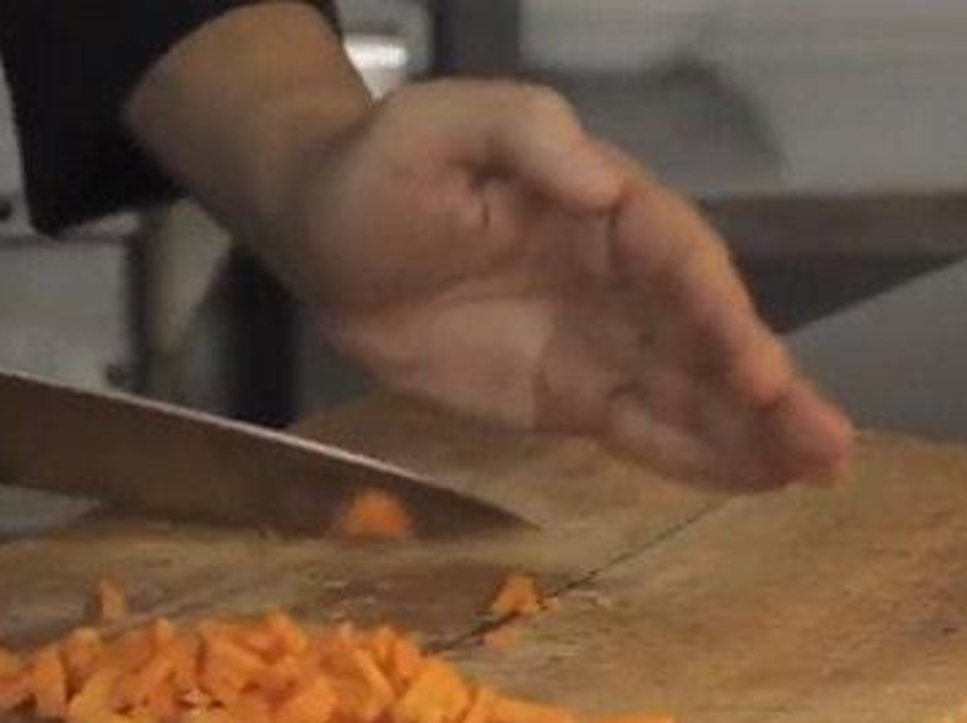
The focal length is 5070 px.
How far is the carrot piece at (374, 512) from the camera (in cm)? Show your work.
Edges: (335, 524), (413, 523)
Real size ~ 2.1 cm
Size in pixels = sqrt((413 - 335)**2 + (524 - 523)**2) = 78 px
Depth = focal length * real size / size in pixels = 5070 * 2.1 / 78 = 136.5 cm
